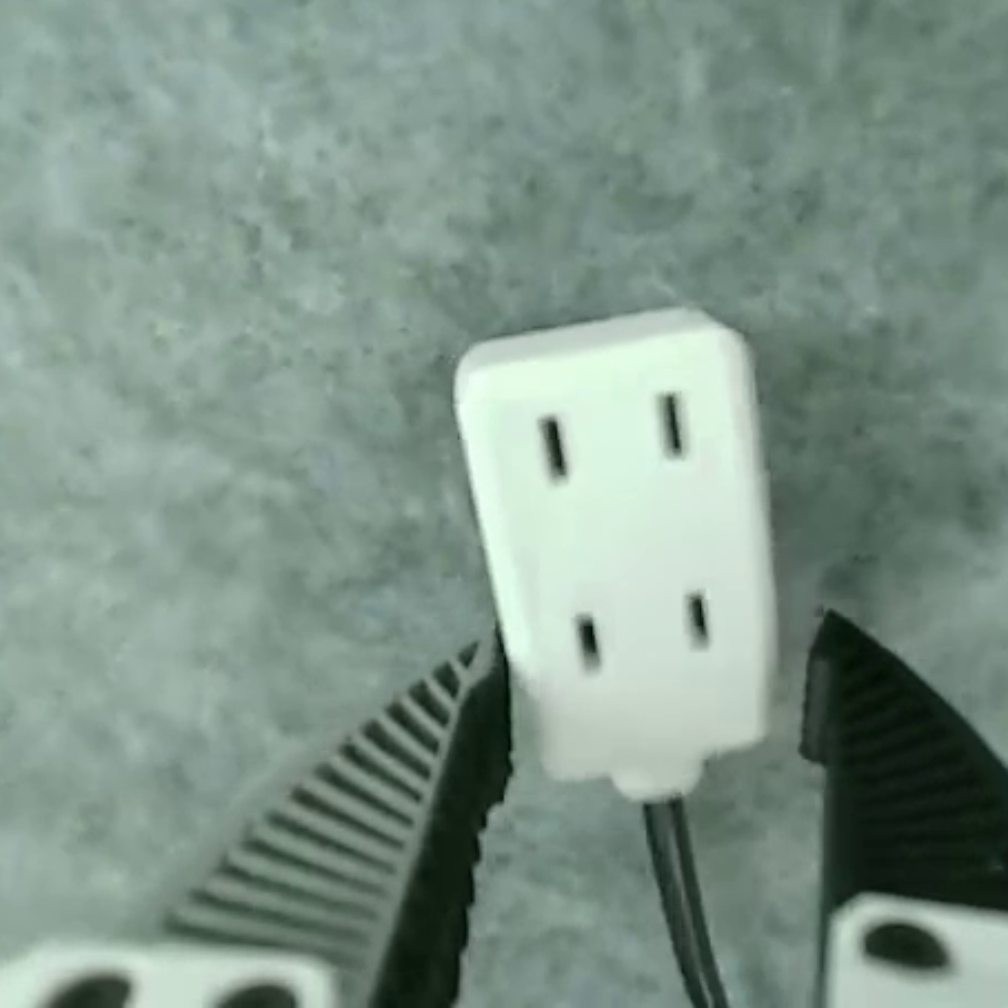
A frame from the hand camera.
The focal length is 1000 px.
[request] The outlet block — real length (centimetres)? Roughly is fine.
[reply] 5
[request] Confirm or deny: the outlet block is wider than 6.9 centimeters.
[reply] Nope.
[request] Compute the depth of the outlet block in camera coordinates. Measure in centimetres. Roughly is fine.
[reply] 10
